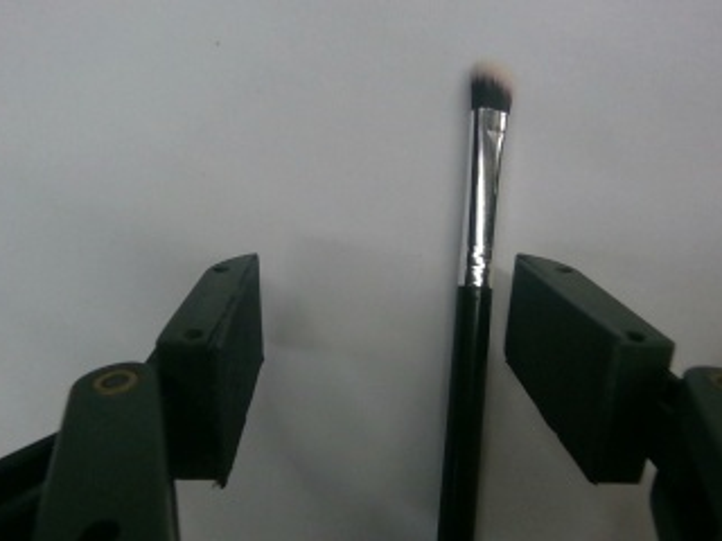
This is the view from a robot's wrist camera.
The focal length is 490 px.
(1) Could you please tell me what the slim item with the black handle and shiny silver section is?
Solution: It is a makeup brush with dark bristles that have a pale tip.
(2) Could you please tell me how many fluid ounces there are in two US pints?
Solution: There are 32 US fluid ounces in two US pints.
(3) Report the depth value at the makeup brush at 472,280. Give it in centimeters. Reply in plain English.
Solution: The depth is 10.7 centimetres.
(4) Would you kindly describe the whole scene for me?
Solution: A slim makeup brush with a black handle and a silver metal section lies on a plain, pale surface. Two dark gripper jaws reach in from the left and right, with the brush between them, nearer the right jaw.
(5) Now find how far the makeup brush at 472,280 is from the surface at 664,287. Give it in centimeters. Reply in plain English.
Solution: Somewhere around 4.2 centimetres.
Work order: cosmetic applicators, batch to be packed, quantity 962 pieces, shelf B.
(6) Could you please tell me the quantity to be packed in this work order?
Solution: 962 pieces
